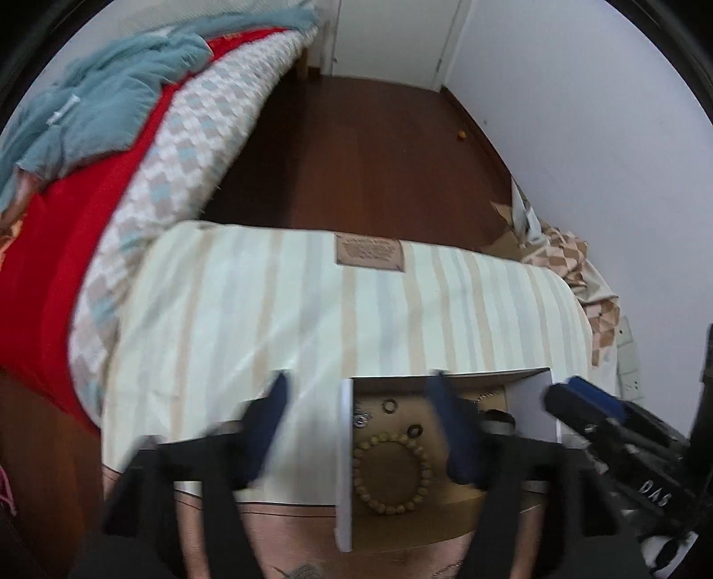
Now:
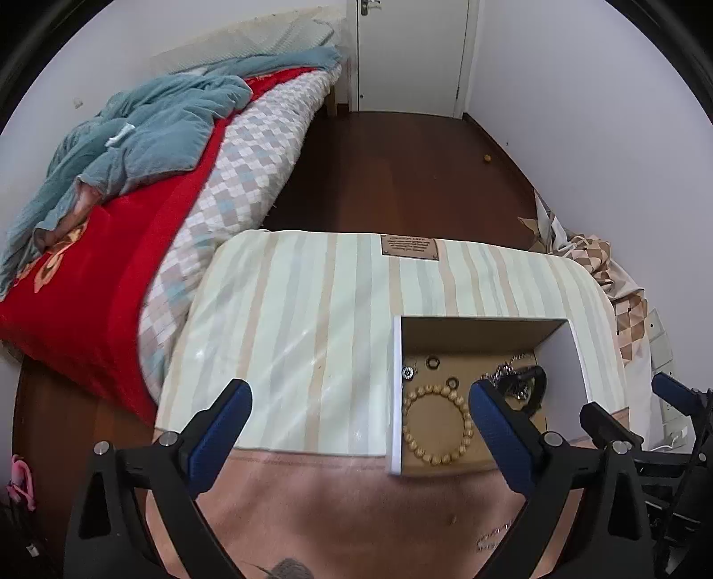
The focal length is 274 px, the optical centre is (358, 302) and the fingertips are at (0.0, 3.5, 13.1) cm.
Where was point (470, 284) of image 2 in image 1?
[439, 304]
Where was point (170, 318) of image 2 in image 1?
[98, 342]
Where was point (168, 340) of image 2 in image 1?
[100, 368]
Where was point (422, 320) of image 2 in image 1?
[377, 376]
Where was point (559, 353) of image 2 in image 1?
[534, 403]
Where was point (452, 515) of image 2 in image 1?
[406, 558]
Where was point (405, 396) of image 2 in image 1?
[356, 448]
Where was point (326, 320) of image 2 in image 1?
[266, 349]
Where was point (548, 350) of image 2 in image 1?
[522, 393]
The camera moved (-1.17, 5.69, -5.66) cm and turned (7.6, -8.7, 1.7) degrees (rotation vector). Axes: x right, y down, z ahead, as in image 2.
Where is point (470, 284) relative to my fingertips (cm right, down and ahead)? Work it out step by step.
In image 1: (439, 304)
Lens distortion: small
With the camera's turn undone = (439, 304) rotated by (-7.6, 8.7, -1.7) degrees = (488, 339)
Shift in y = 339 - 284 = 55 px
Pixels from centre = 339 - 302 = 37 px
Depth = (focal length * move down - pixels from centre * move ahead) / shift = (274 * 5.69 - 37 * (-5.66)) / 55 = (1559.06 - (-209.42)) / 55 = 1768.48 / 55 = 32.2 cm
Right of the camera ~ 14.1 cm
Down from the camera ~ -2.2 cm
From the fingertips = (right, down, depth) - fingertips = (14.1, -2.2, 32.2) - (0.0, 3.5, 13.1) = (14.1, -5.7, 19.1) cm
If I closed now, would that point be between the fingertips? no
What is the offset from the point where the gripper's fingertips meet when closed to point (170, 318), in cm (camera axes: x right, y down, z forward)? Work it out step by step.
In image 1: (98, 342)
Lens distortion: too large to triangulate
Depth ~ 27.1 cm
Right of the camera ~ -22.6 cm
Down from the camera ~ 1.9 cm
From the fingertips = (right, down, depth) - fingertips = (-22.6, 1.9, 27.1) - (0.0, 3.5, 13.1) = (-22.6, -1.6, 14.0) cm
If I closed now, would that point be between the fingertips? no
